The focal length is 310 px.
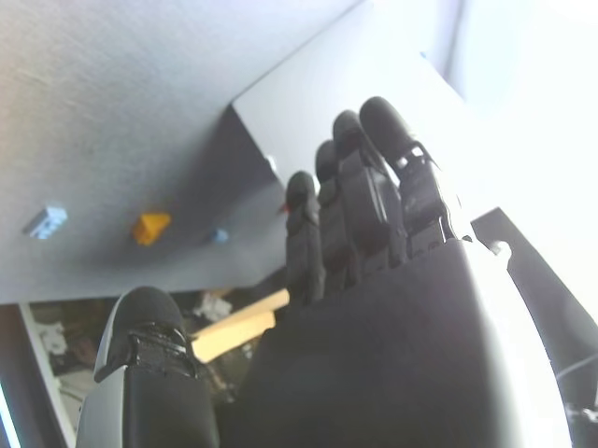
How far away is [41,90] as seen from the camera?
0.587 ft

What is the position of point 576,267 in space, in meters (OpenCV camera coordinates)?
(0.388, 0.044, 0.461)

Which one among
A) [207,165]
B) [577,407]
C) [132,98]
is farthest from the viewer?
[577,407]

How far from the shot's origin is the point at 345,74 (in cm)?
24.2

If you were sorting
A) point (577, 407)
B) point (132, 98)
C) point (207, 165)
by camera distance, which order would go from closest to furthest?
point (132, 98) → point (207, 165) → point (577, 407)

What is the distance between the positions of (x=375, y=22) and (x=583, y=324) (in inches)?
21.81

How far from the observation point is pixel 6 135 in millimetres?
189

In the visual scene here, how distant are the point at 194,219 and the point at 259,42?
0.815ft

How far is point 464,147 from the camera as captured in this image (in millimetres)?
210

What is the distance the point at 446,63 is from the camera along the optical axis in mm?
410

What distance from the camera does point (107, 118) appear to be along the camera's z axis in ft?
0.72

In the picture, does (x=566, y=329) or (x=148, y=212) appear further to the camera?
(x=566, y=329)

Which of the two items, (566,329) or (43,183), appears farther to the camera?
(566,329)

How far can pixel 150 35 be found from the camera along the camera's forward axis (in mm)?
187

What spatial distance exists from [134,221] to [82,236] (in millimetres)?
50

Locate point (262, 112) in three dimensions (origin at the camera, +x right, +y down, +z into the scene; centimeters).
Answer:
(-4.8, -10.5, 25.7)

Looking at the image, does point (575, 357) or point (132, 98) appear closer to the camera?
point (132, 98)

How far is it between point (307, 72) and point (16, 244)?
0.991ft

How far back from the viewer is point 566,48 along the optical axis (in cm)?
25.5

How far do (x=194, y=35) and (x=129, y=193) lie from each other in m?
0.17

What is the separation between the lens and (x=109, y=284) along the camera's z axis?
43.8 centimetres

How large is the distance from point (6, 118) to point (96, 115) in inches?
1.93

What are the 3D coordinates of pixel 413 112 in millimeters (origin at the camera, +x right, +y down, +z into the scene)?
(68, -92, 223)
